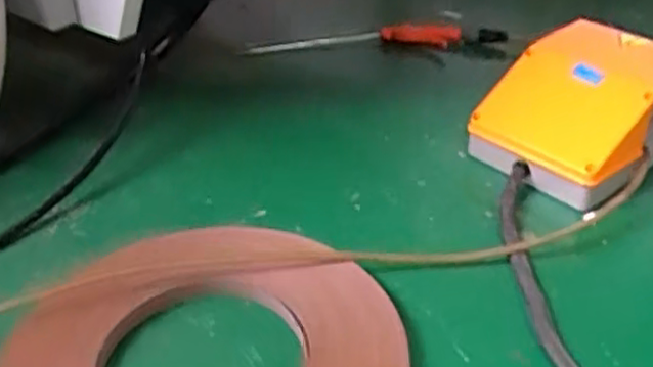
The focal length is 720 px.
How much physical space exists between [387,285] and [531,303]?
0.479 ft

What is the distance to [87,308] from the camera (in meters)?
0.722

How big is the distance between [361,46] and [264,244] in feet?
1.894

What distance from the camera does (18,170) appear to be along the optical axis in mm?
972

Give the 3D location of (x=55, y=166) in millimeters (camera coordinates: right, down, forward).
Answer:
(-367, -24, 961)

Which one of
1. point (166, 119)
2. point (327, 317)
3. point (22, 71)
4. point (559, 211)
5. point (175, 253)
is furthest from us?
point (22, 71)

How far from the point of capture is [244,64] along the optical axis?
1.252 metres

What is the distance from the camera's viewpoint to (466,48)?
1.253 metres

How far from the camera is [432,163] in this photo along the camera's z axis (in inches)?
39.90

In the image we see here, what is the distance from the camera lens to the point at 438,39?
1.281 metres

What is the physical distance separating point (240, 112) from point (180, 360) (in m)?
0.608

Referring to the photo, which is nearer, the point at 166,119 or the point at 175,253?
the point at 175,253

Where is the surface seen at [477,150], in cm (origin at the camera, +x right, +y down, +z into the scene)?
(20.1, -4.4, 97.8)

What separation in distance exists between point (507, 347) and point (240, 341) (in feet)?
0.843

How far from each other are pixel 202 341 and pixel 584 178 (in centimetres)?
48.8

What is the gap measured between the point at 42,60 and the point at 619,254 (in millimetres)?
1015

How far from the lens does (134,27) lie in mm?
965

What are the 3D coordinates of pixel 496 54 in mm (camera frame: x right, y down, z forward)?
(291, -221, 1259)

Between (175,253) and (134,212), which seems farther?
(134,212)

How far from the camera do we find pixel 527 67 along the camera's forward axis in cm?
96.5

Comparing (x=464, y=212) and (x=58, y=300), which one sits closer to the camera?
(x=58, y=300)

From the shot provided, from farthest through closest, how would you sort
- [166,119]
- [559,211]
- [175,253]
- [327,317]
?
[166,119] → [559,211] → [175,253] → [327,317]

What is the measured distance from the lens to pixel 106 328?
71.9 cm
